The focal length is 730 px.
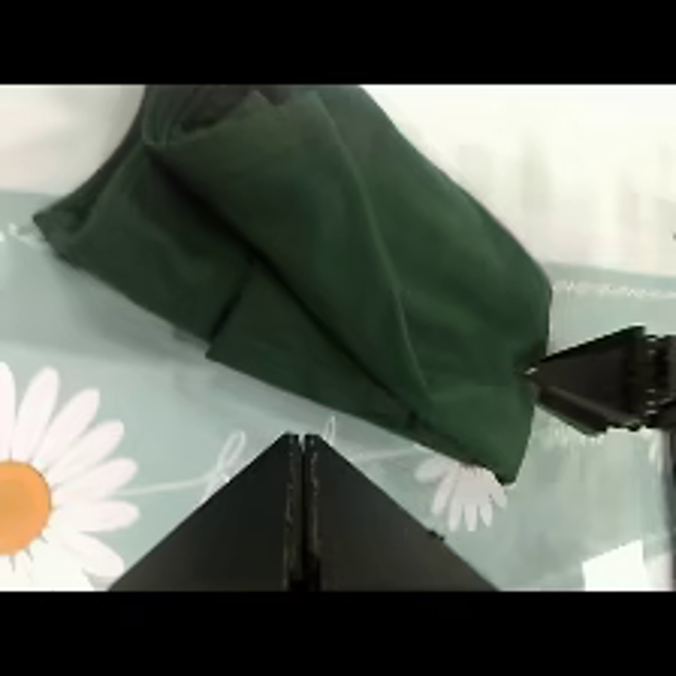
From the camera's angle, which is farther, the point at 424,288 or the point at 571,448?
the point at 571,448

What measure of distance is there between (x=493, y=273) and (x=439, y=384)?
92mm

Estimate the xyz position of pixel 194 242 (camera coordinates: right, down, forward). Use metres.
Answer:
(-0.058, -0.051, 0.349)

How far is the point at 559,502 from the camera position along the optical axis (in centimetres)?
57.1

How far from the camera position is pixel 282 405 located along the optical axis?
1.296 ft

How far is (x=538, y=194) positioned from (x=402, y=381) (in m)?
0.245

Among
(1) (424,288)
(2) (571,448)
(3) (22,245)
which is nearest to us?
(3) (22,245)

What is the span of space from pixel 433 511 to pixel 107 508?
227 millimetres

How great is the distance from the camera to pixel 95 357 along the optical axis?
0.326 meters

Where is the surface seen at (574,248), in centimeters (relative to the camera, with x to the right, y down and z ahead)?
(21.6, -8.4, 60.4)

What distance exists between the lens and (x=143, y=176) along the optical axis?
0.332 meters

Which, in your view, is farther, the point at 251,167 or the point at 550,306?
the point at 550,306

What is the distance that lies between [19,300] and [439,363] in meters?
0.252

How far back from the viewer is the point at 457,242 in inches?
18.06

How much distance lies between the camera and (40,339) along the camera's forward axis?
1.018 feet

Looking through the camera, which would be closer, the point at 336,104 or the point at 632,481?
the point at 336,104

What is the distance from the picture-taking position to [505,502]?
0.524 m

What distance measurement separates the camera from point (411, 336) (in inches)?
17.14

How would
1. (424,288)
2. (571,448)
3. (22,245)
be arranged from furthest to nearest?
(571,448) > (424,288) > (22,245)

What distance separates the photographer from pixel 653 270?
694 millimetres

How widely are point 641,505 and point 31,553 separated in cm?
55.0

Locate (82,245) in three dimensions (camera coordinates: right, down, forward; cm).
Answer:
(-10.2, -4.6, 31.8)

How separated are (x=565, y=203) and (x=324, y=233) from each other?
1.058 feet
